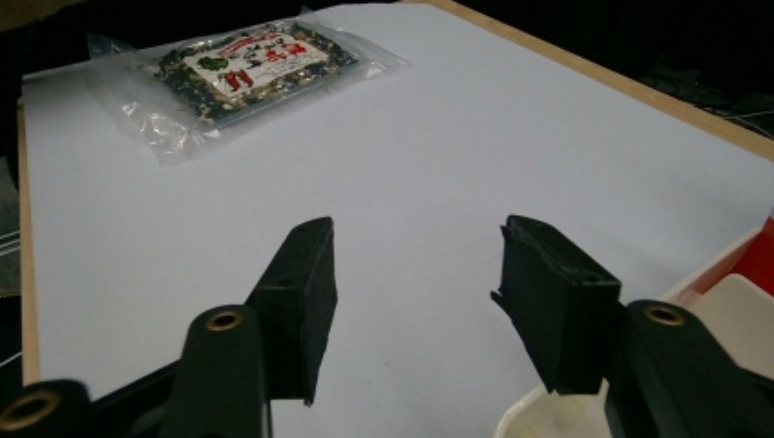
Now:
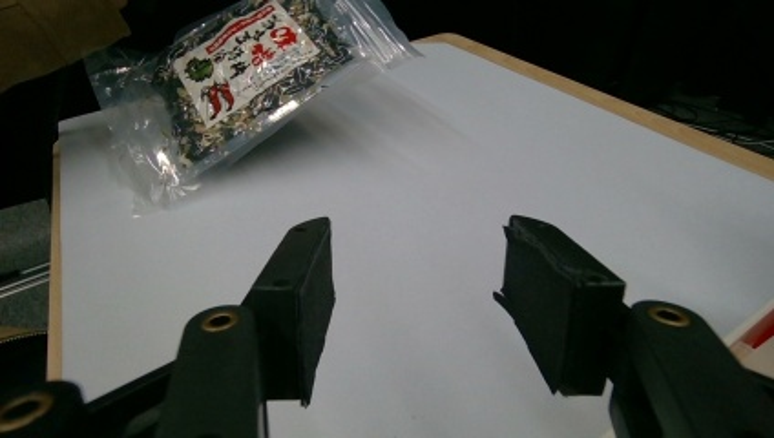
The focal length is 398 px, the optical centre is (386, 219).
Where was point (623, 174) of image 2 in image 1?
[599, 138]
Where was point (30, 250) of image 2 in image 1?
[1, 218]
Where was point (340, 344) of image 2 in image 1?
hidden
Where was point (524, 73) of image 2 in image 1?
[508, 38]
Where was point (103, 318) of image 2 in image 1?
[78, 275]
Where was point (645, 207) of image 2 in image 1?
[618, 170]
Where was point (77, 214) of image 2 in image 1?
[47, 172]
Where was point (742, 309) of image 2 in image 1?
[700, 265]
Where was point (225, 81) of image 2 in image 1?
moved
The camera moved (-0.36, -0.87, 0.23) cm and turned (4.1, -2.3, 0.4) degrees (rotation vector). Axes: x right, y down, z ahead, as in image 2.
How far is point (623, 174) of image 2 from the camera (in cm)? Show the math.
Match in image 1: (599, 138)
Lens distortion: small
With the camera's turn undone = (599, 138) rotated by (-4.1, 2.3, -0.4) degrees = (617, 164)
Parallax in y = 164 - 174 = -10 px
Pixels from centre = 164 - 219 = -55 px
Depth = (focal length · move down - pixels from centre · move ahead) / parallax = (398 · (-0.87) - (-55) · 0.23) / (-10) = (-346.26 - (-12.65)) / (-10) = -333.61 / (-10) = 33.4 cm
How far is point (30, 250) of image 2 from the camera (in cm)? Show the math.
Match in image 1: (1, 218)
Lens distortion: small
With the camera's turn undone = (1, 218) rotated by (-4.1, 2.3, -0.4) degrees = (30, 249)
Parallax in y = 249 - 250 = -1 px, too small to triangulate
Depth by eye ≈ 122.0 cm
